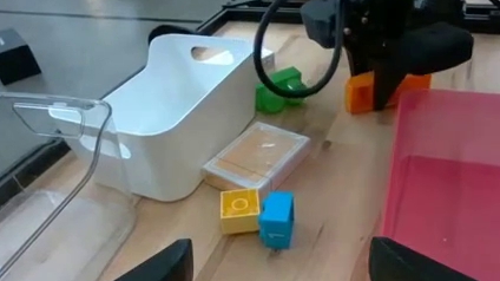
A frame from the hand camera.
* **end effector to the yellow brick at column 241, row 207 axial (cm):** 19
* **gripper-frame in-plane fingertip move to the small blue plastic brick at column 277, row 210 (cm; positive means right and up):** [1, -6]
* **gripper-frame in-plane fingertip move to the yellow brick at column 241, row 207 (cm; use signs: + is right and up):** [-2, -7]
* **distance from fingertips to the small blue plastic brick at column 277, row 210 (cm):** 18
